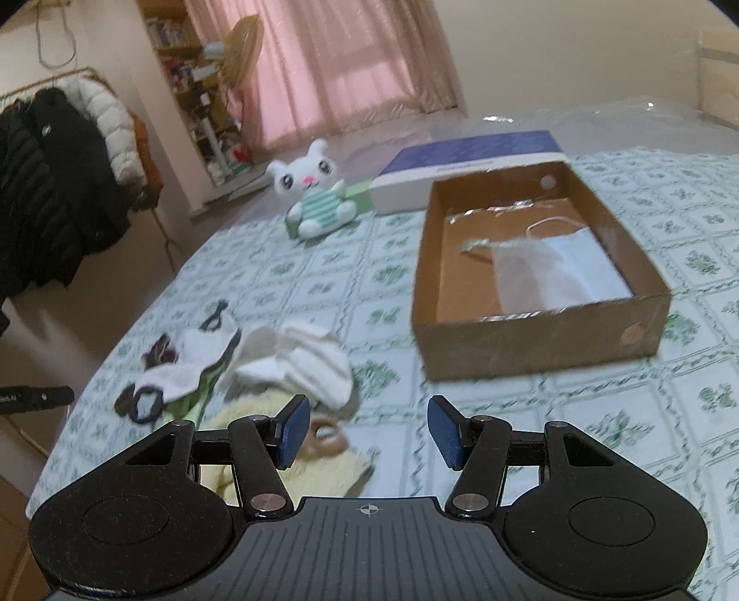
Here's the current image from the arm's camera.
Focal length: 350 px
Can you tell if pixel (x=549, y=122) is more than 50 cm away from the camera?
yes
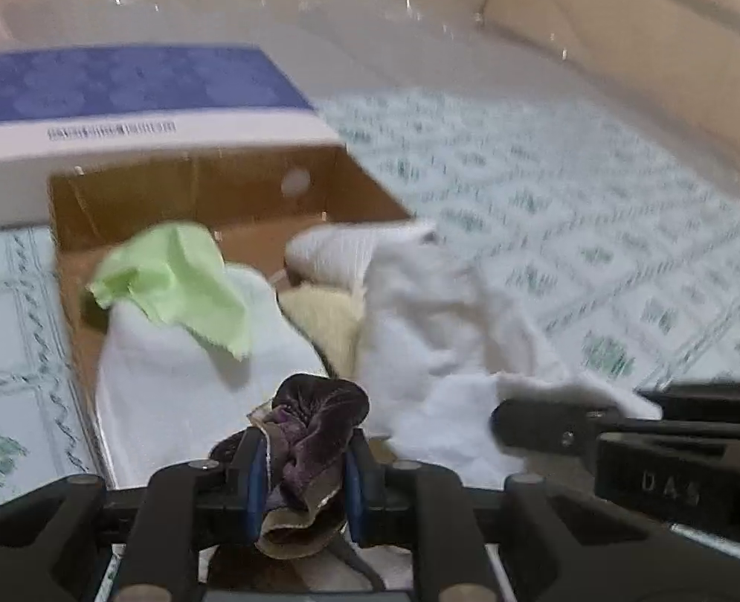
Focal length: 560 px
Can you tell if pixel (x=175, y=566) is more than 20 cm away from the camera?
no
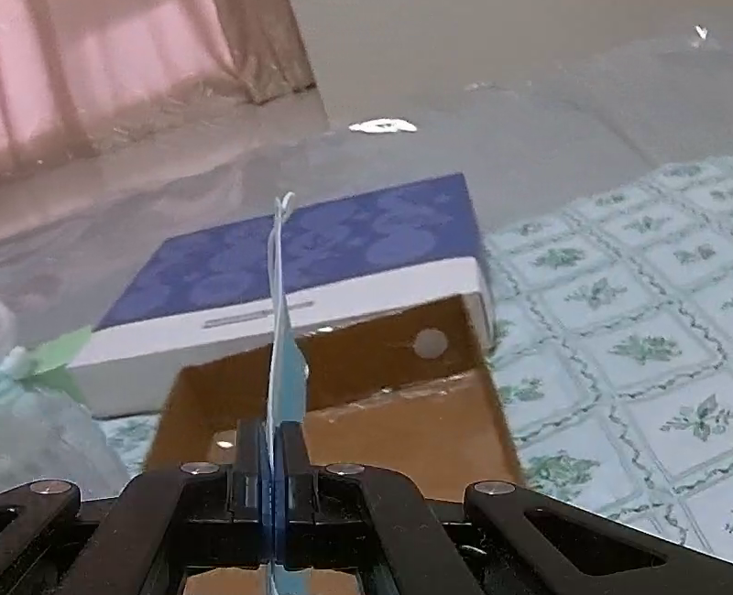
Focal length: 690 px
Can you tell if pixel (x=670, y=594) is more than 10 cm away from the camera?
no
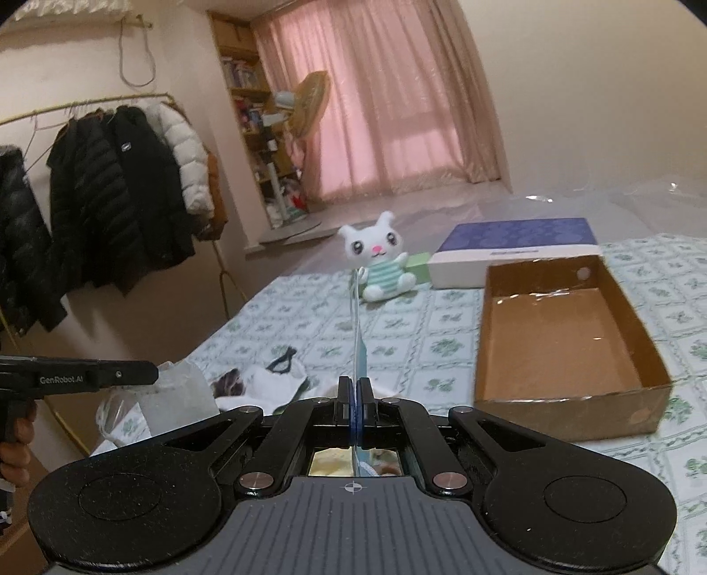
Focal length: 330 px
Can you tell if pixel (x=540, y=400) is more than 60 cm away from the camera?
no
